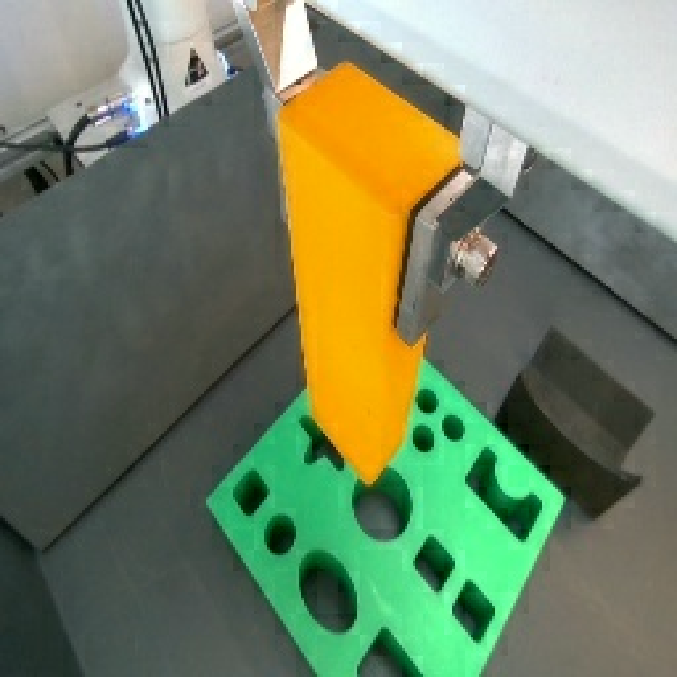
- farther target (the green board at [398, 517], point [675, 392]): Point [675, 392]
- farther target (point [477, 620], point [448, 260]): Point [477, 620]
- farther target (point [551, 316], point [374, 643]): Point [551, 316]
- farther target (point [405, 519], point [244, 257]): Point [244, 257]
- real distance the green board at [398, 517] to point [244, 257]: 27.1 centimeters
